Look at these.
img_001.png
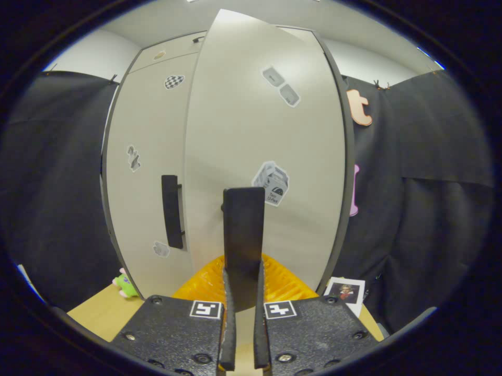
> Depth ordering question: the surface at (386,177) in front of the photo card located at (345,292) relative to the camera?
no
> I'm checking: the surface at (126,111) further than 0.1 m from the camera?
yes
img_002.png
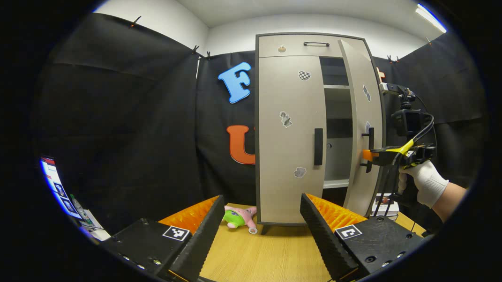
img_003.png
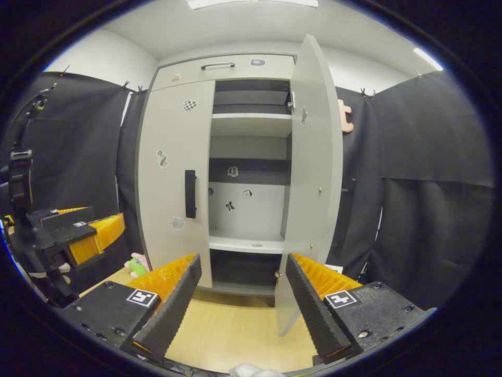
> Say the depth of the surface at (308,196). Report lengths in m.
0.277 m
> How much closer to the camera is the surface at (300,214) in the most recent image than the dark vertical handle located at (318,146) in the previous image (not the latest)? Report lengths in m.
0.171 m
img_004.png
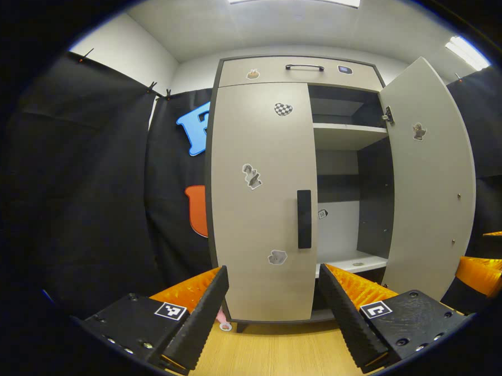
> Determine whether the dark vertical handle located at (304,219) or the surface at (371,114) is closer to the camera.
the dark vertical handle located at (304,219)
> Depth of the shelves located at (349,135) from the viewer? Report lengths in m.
0.451 m
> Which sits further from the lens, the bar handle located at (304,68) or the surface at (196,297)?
the bar handle located at (304,68)
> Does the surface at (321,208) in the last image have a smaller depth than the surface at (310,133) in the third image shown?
no
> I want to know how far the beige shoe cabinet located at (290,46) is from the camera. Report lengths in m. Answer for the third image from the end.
0.494 m
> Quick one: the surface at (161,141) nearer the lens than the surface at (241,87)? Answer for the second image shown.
yes
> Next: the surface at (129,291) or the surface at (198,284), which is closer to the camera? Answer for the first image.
the surface at (198,284)
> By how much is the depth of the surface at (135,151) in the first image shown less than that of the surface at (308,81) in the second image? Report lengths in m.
0.218 m
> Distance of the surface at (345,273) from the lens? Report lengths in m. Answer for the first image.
0.855 m
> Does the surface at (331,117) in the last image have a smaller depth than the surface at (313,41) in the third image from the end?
no
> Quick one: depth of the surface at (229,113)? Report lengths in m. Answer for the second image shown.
1.049 m
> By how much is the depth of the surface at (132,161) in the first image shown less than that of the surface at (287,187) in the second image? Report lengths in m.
0.284 m
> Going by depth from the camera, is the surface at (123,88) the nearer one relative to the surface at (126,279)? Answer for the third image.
no
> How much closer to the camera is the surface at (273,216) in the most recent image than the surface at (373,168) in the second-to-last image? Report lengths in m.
0.495 m
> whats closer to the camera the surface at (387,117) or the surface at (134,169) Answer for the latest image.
the surface at (387,117)
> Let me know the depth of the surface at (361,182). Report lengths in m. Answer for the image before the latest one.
0.932 m
